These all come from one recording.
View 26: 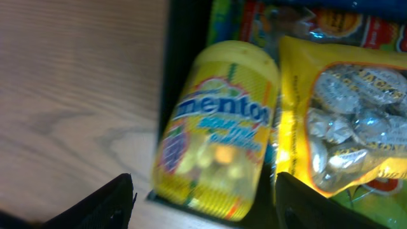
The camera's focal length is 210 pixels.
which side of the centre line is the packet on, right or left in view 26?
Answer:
Right
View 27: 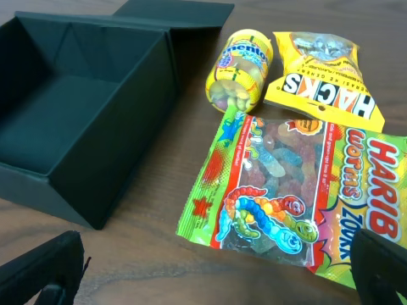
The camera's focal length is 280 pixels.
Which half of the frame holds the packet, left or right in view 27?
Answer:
Right
